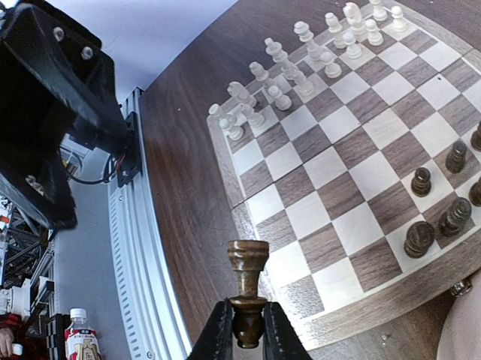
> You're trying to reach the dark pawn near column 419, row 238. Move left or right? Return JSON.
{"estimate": "right"}
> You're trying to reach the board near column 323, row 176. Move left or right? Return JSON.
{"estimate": "right"}
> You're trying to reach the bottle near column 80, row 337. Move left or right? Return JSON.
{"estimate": "left"}
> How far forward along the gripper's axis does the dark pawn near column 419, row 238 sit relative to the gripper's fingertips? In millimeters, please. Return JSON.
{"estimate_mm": 19}
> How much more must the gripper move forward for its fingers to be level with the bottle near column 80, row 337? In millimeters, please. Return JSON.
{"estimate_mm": 108}
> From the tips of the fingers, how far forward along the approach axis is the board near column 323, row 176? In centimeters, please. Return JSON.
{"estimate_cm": 12.3}
